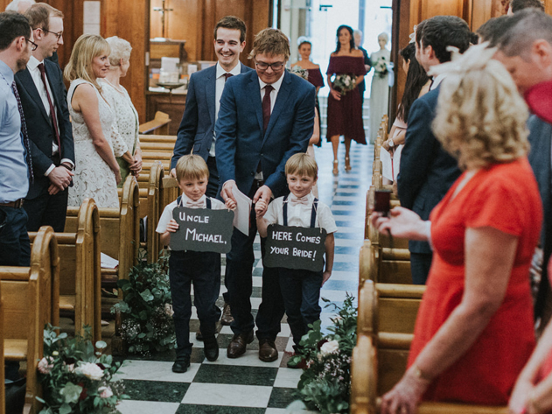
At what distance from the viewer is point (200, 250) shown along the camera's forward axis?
5006mm

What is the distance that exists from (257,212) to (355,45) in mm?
9767

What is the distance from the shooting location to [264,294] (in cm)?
535

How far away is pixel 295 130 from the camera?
17.5 feet

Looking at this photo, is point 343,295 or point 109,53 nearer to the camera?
point 109,53

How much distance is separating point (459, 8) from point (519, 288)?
1300 centimetres

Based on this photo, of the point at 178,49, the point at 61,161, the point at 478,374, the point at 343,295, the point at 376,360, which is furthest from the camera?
the point at 178,49

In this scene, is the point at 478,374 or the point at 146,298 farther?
the point at 146,298

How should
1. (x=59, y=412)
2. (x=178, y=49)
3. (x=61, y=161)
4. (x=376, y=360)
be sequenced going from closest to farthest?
(x=376, y=360)
(x=59, y=412)
(x=61, y=161)
(x=178, y=49)

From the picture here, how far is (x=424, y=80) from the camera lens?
514 cm

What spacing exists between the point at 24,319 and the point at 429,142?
174 centimetres

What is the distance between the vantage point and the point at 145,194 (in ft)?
21.0

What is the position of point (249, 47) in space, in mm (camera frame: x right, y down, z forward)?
(-379, -2270, 14337)

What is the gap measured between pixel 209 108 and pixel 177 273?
0.97 meters

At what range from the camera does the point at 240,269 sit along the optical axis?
5.40 m

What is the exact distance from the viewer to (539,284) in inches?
104

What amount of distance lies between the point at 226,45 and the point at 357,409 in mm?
3499

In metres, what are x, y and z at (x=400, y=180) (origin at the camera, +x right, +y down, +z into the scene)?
(0.46, -0.10, 3.75)

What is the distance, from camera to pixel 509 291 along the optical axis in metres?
2.36

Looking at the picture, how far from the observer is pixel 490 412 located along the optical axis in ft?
7.47

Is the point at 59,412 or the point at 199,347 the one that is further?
the point at 199,347

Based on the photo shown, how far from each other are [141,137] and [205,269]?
425 cm

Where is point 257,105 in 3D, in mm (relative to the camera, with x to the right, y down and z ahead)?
(-99, -538, 5326)
